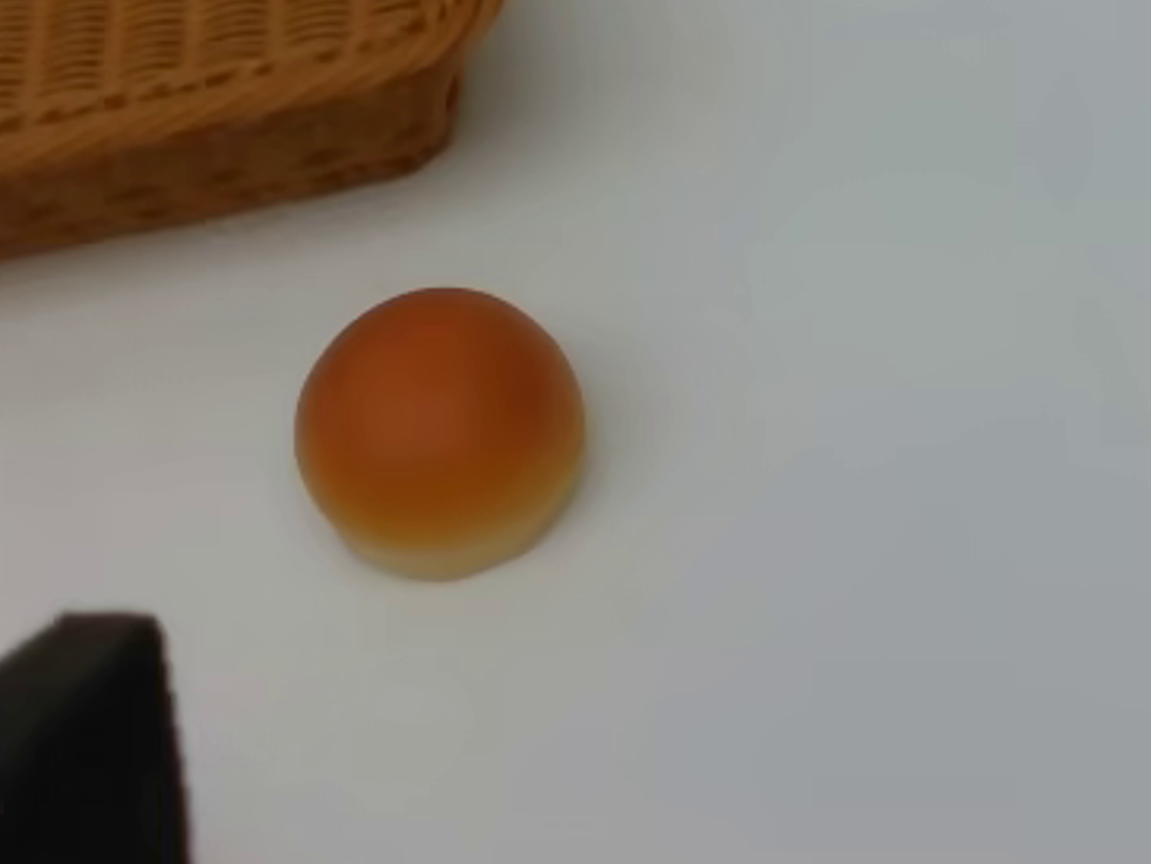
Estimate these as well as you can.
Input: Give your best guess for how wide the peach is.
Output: That'd be about 2.6 inches.
